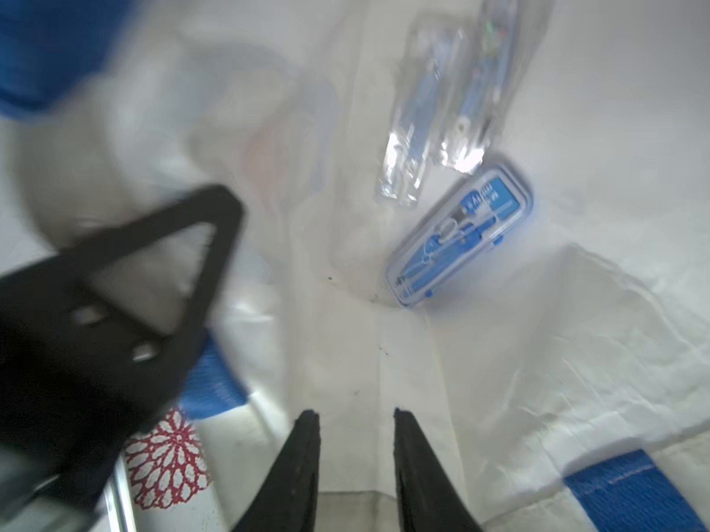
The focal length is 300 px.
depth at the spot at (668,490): 135 mm
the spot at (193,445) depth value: 568 mm
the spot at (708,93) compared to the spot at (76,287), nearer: the spot at (76,287)
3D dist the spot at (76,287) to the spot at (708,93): 303 mm
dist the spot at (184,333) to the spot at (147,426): 32 mm
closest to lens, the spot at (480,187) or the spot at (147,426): the spot at (147,426)
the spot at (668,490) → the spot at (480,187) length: 186 mm
